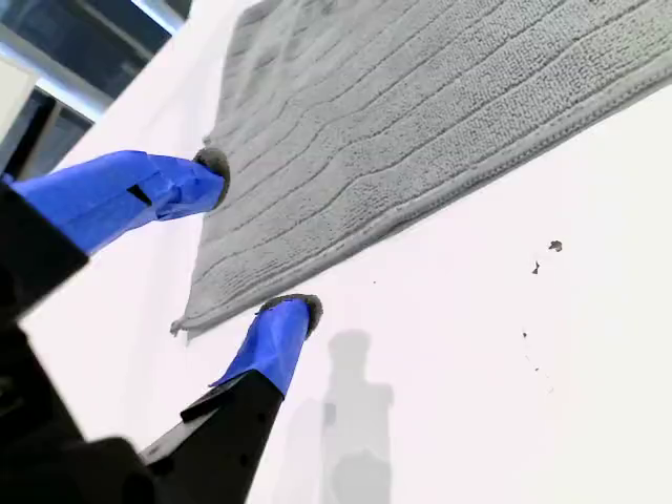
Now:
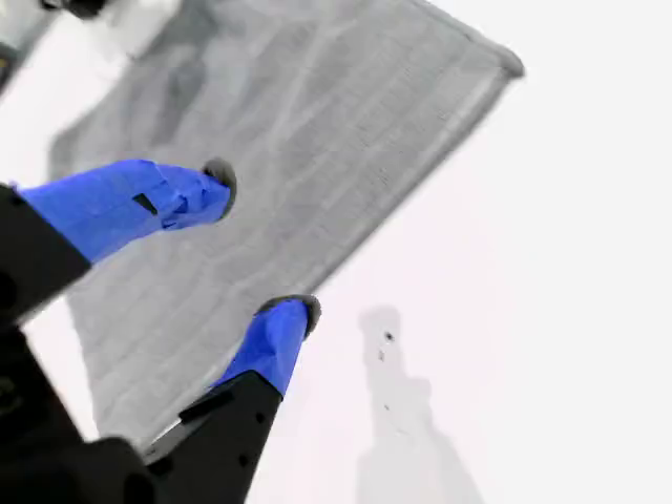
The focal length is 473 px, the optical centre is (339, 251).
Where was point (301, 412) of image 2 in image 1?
[388, 313]
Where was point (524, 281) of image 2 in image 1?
out of view
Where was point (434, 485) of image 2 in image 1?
[556, 453]
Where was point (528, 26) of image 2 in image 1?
out of view
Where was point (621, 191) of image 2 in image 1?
out of view
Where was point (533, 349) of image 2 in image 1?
out of view
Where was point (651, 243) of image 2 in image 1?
out of view
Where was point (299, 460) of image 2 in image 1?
[367, 368]
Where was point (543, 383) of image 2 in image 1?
out of view
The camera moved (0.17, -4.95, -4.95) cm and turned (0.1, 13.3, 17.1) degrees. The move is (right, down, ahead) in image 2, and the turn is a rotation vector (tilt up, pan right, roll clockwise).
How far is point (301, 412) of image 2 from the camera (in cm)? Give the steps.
Match in image 1: (388, 313)
Lens distortion: small
Without the rotation = (388, 313) rotated by (-0.1, -13.3, -17.1) degrees = (296, 313)
Disparity in y = 313 - 412 = -99 px
Pixels from centre = 313 - 251 = 62 px
Depth = (focal length * move down - pixels from centre * move ahead) / disparity = (473 * (-4.95) - 62 * (-4.95)) / (-99) = (-2341.35 - (-306.9)) / (-99) = -2034.45 / (-99) = 20.6 cm
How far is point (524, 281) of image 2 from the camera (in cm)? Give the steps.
Match in image 1: out of view, so can't triangulate
Depth by eye ≈ 17.4 cm
